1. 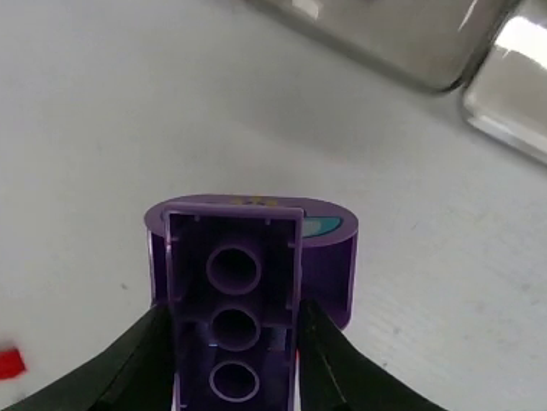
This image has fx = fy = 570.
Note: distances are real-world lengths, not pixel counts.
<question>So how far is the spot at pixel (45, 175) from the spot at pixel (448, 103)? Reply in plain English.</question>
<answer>The spot at pixel (45, 175) and the spot at pixel (448, 103) sit about 20.1 cm from each other.</answer>
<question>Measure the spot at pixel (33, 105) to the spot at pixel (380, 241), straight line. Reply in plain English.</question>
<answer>Going straight from the spot at pixel (33, 105) to the spot at pixel (380, 241) covers 18.5 cm.</answer>
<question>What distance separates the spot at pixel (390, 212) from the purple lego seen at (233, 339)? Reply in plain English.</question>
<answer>The 3D distance between the spot at pixel (390, 212) and the purple lego seen at (233, 339) comes to 12.8 cm.</answer>
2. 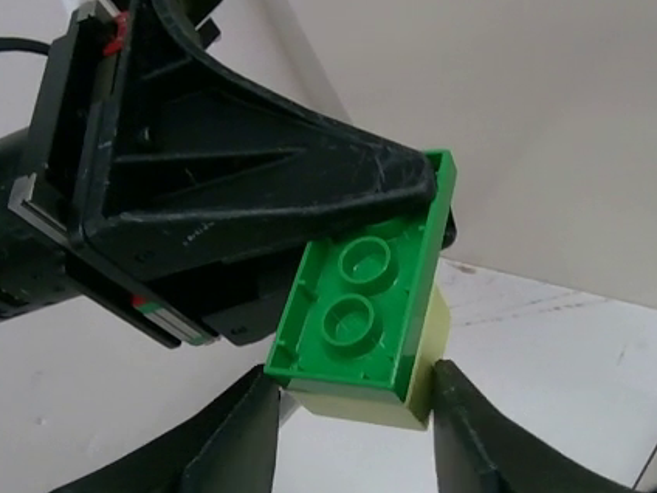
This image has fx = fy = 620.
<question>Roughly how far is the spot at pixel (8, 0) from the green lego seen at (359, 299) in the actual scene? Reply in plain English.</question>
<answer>The 3D distance between the spot at pixel (8, 0) and the green lego seen at (359, 299) comes to 53.9 cm.</answer>
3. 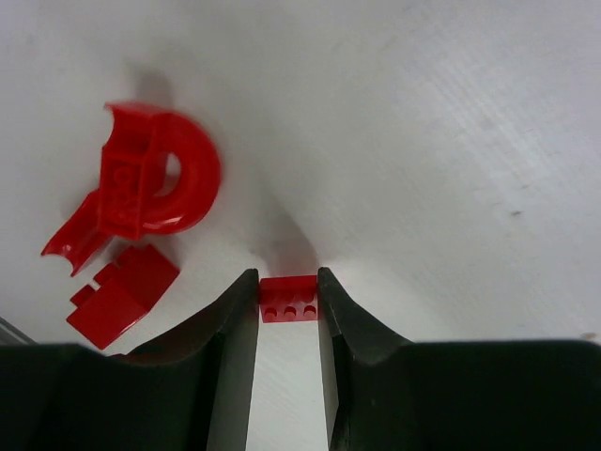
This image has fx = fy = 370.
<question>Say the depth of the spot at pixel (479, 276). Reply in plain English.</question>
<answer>The estimated depth of the spot at pixel (479, 276) from the camera is 15.5 cm.</answer>
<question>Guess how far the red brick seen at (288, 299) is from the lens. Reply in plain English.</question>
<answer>Measured from the camera, the red brick seen at (288, 299) is 13.8 cm away.</answer>
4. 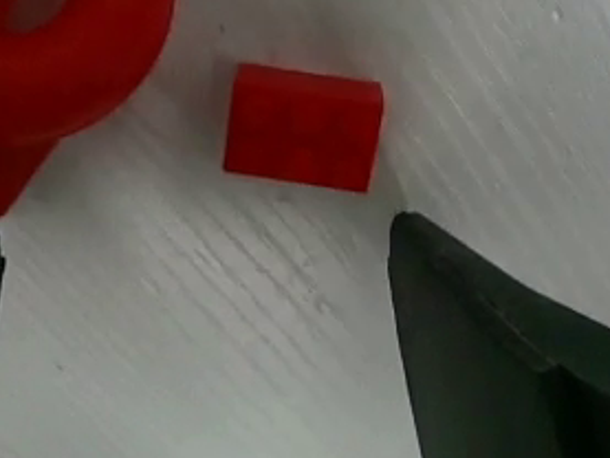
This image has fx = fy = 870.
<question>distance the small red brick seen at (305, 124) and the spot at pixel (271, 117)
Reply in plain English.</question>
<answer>Straight-line distance, the small red brick seen at (305, 124) to the spot at pixel (271, 117): 0.5 cm.</answer>
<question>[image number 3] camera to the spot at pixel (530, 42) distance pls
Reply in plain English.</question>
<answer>The distance between the lens and the spot at pixel (530, 42) is 12.0 cm.</answer>
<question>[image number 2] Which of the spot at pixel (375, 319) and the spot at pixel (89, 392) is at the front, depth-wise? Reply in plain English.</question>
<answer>Comparing the spot at pixel (375, 319) with the spot at pixel (89, 392), the nearer to the camera is the spot at pixel (375, 319).</answer>
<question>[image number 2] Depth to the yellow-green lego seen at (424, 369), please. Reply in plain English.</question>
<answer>The distance from the camera to the yellow-green lego seen at (424, 369) is 13.4 cm.</answer>
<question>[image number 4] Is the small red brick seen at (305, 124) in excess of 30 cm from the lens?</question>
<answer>No.</answer>
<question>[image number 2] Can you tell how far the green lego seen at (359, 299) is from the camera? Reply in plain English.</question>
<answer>The camera depth at the green lego seen at (359, 299) is 13.4 cm.</answer>
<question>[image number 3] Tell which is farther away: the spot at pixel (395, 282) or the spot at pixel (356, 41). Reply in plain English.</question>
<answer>Between the spot at pixel (395, 282) and the spot at pixel (356, 41), the one lying at greater depth is the spot at pixel (395, 282).</answer>
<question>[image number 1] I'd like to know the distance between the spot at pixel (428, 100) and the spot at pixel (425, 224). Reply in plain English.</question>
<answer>The direct distance between the spot at pixel (428, 100) and the spot at pixel (425, 224) works out to 5.1 cm.</answer>
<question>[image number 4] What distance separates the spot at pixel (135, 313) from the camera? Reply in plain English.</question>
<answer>In camera coordinates, the spot at pixel (135, 313) has a depth of 16.5 cm.</answer>
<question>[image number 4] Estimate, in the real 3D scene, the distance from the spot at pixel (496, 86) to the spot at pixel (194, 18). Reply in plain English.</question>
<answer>As the crow flies, the spot at pixel (496, 86) to the spot at pixel (194, 18) is 4.9 cm.</answer>
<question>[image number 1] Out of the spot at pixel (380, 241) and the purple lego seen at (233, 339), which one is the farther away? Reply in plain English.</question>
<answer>Between the purple lego seen at (233, 339) and the spot at pixel (380, 241), the one that lies farther from the camera is the spot at pixel (380, 241).</answer>
